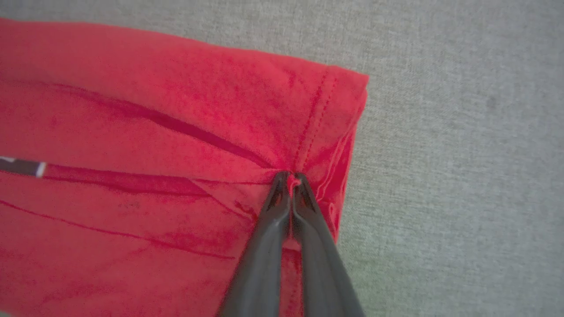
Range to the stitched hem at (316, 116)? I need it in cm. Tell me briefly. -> Along the camera's viewing axis, the stitched hem at (316, 116) is 9.5 centimetres out.
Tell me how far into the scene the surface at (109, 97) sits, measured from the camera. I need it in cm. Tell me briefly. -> From the viewpoint of this photo, the surface at (109, 97) is 10.0 centimetres away.
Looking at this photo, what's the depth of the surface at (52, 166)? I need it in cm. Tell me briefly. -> The surface at (52, 166) appears at a camera distance of 10.2 centimetres.
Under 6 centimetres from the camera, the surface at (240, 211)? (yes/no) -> no
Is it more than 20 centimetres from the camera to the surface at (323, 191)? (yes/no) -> no
